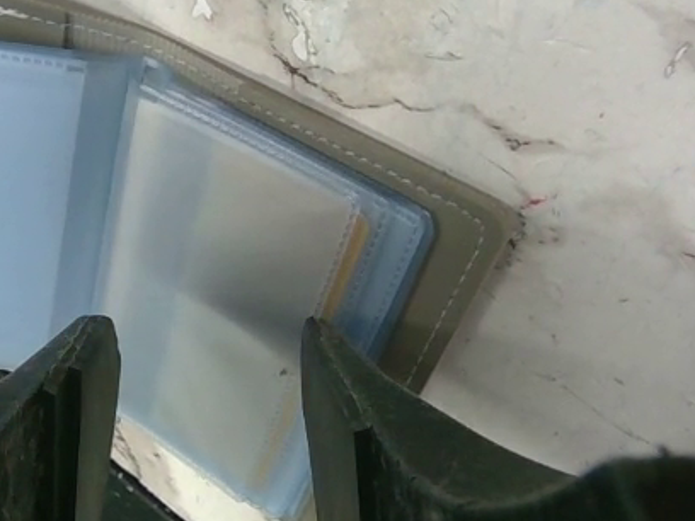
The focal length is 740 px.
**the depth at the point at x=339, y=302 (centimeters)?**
Approximately 14.9 centimeters.

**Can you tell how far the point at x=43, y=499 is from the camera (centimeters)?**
Close to 9.0 centimeters.

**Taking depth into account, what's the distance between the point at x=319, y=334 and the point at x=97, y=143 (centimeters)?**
I'd say 6.5 centimeters.

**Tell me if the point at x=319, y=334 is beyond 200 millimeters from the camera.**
no

